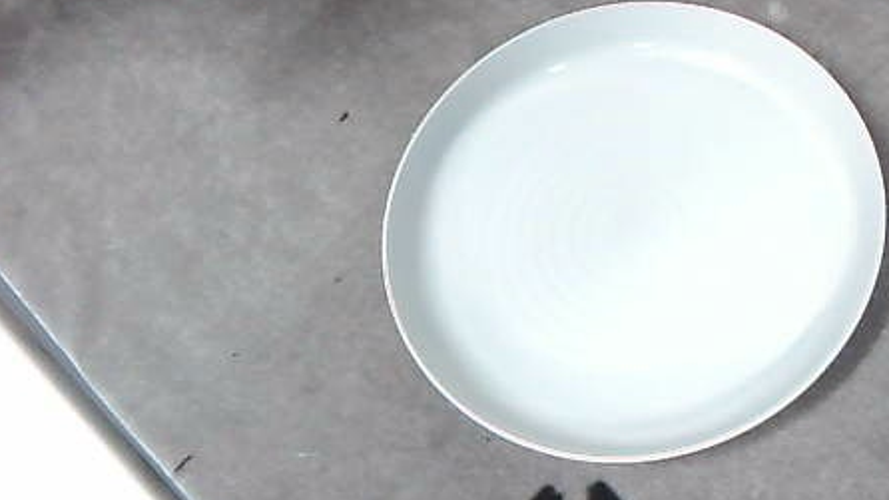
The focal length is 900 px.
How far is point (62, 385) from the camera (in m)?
0.375
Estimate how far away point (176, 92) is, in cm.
41.7
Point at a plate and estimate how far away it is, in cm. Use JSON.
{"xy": [636, 226], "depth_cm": 34.5}
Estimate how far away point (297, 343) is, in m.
0.360
